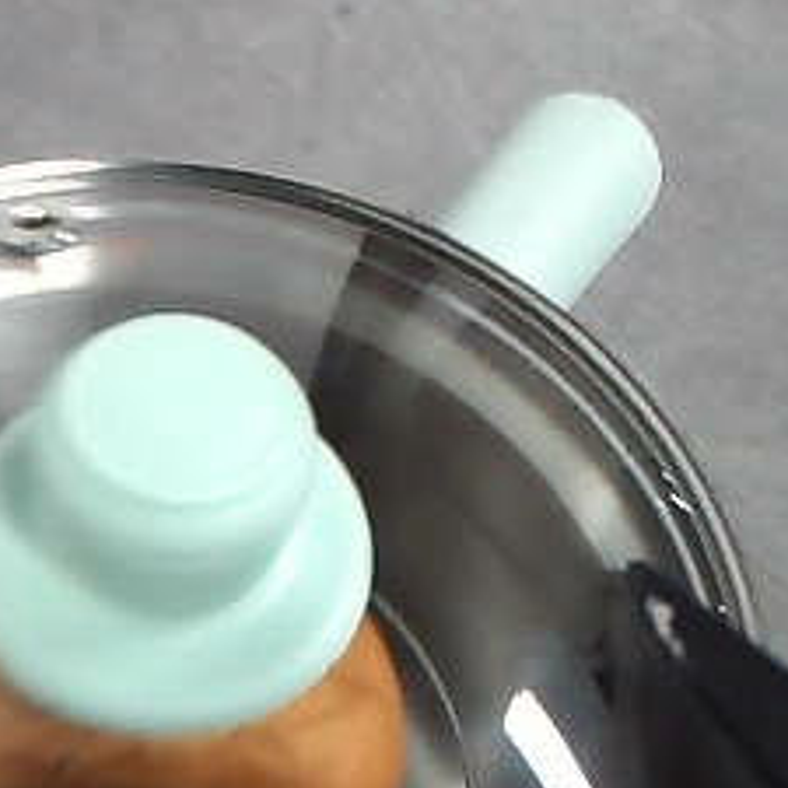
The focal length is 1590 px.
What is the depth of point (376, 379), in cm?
24.1
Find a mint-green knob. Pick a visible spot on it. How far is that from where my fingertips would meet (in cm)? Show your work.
Where the fingertips would meet: at (305, 622), depth: about 12.3 cm
Mint-green knob: at (162, 527), depth: about 16.9 cm
Ahead = object depth - fingertip depth = 16.9 - 12.3 = 4.6 cm
Right of the fingertips: about -1.5 cm
Down from the fingertips: about 0.1 cm
Straight-line distance = sqrt(ahead^2 + right^2 + down^2) = sqrt(4.6^2 + (-1.5)^2 + 0.1^2) = 4.8 cm
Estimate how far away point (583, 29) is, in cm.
53.2
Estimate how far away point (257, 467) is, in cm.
17.2
